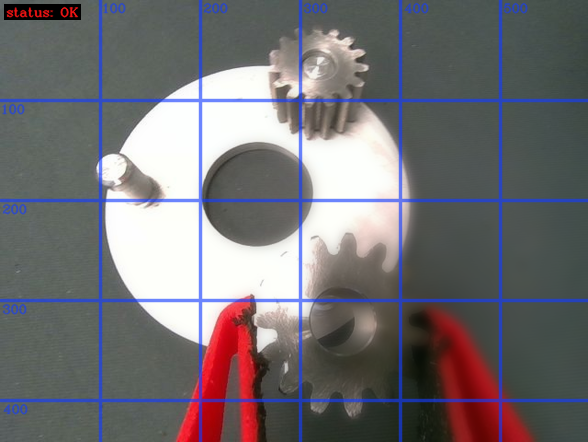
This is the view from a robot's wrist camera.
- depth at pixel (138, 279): 147 mm
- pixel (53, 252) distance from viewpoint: 156 mm
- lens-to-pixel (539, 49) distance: 189 mm
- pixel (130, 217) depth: 153 mm
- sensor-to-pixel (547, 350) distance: 148 mm
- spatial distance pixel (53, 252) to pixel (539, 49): 261 mm
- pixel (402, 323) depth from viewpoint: 81 mm
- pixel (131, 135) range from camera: 163 mm
